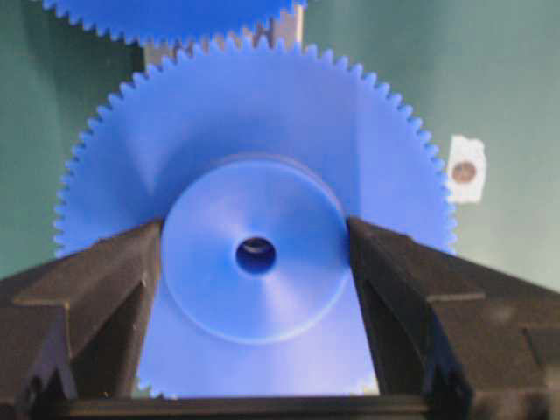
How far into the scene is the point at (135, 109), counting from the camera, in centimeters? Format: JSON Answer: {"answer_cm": 16.3}
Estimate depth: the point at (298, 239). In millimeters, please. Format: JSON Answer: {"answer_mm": 159}
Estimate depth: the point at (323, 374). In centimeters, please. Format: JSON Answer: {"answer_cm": 18.0}
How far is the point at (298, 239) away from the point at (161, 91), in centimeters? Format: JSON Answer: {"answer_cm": 5.9}
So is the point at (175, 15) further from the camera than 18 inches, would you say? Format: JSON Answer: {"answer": false}
